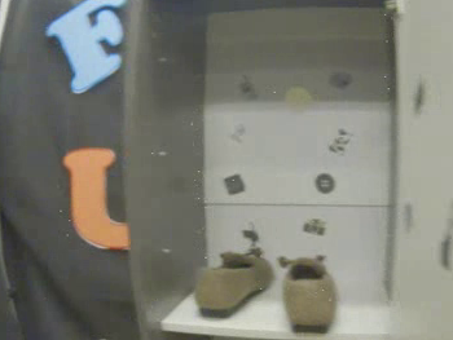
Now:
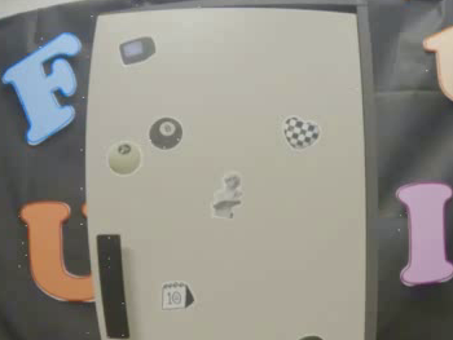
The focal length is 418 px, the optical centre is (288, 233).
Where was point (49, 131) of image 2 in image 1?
[94, 79]
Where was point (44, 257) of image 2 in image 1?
[86, 204]
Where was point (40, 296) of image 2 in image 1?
[80, 244]
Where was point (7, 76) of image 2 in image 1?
[51, 29]
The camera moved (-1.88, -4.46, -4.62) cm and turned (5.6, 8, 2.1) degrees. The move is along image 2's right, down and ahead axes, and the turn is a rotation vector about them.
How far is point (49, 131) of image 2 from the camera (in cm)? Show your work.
Match in image 1: (94, 79)
Lens distortion: too large to triangulate
Depth by eye: about 102.8 cm
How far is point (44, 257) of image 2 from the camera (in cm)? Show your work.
Match in image 1: (86, 204)
Lens distortion: too large to triangulate
Depth by eye: about 102.5 cm
